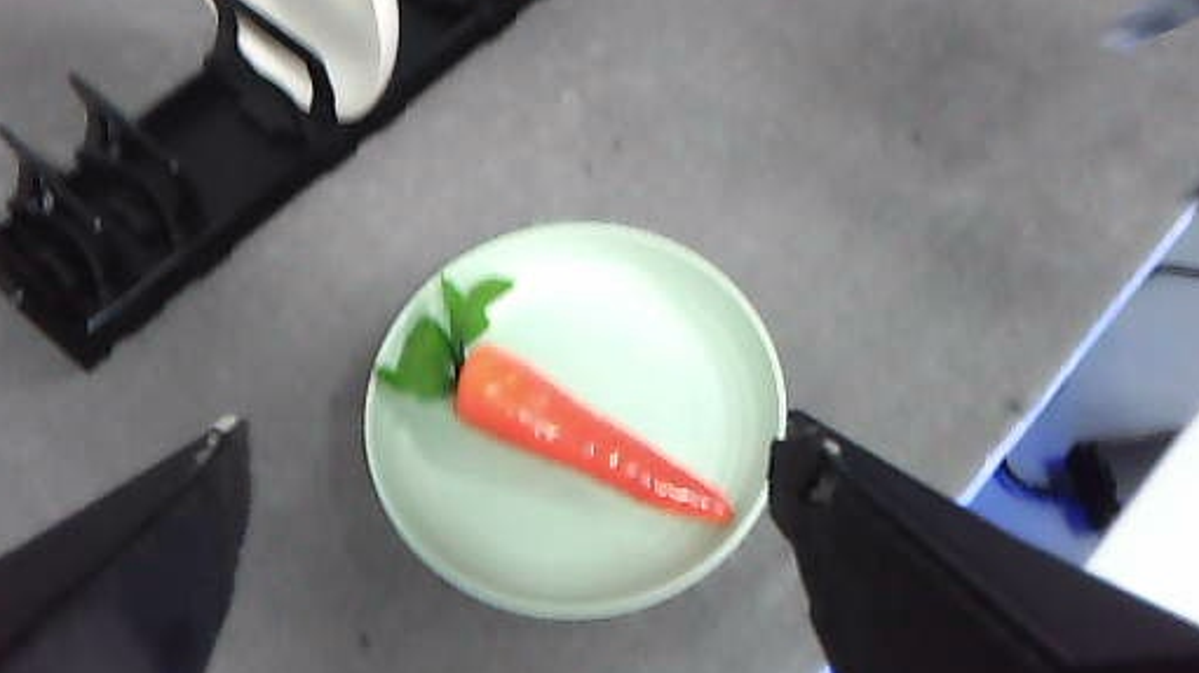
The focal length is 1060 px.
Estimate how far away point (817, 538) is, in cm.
11.8
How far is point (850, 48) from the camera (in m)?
0.642
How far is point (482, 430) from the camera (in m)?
0.520
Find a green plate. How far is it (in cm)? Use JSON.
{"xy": [625, 315], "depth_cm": 55.6}
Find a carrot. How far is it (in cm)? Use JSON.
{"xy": [510, 399], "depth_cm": 50.8}
